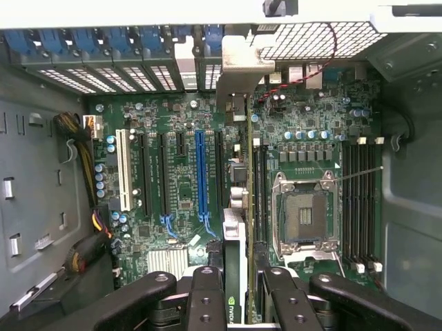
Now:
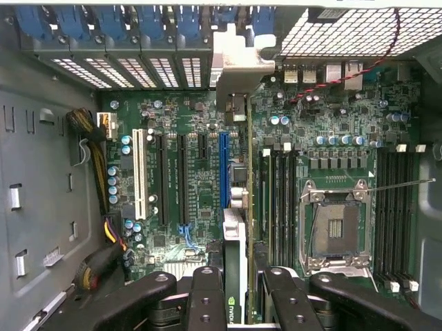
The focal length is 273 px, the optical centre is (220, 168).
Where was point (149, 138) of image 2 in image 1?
[131, 137]
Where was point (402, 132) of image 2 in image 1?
[365, 126]
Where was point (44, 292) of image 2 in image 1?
[36, 271]
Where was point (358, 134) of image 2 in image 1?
[324, 129]
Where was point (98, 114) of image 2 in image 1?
[84, 116]
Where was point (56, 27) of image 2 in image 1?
[39, 43]
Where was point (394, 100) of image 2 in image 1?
[356, 97]
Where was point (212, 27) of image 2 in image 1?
[173, 39]
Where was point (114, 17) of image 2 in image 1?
[87, 35]
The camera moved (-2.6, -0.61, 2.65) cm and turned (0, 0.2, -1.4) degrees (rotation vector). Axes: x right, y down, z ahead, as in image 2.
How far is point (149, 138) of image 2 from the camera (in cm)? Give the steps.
Same point in image 1: (131, 137)
Lens distortion: small
Without the rotation = (131, 137) rotated by (0, -0.2, 1.4) degrees = (131, 135)
Parallax in x = 131 - 149 = -18 px
Pixels from centre = 131 - 220 = -89 px
Depth = (focal length × move right - pixels from centre × move ahead) / parallax = (273 × (-2.6) - (-89) × 2.65) / (-18) = (-709.8 - (-235.85)) / (-18) = -473.95 / (-18) = 26.3 cm
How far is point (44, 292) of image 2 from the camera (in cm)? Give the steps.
Same point in image 1: (36, 271)
Lens distortion: small
Without the rotation = (36, 271) rotated by (0, -0.2, 1.4) degrees = (32, 267)
Parallax in y = 267 - 292 = -25 px
Pixels from centre = 267 - 168 = 99 px
Depth = (focal length × move down - pixels from centre × move ahead) / parallax = (273 × (-0.61) - 99 × 2.65) / (-25) = (-166.53 - 262.35) / (-25) = -428.88 / (-25) = 17.2 cm
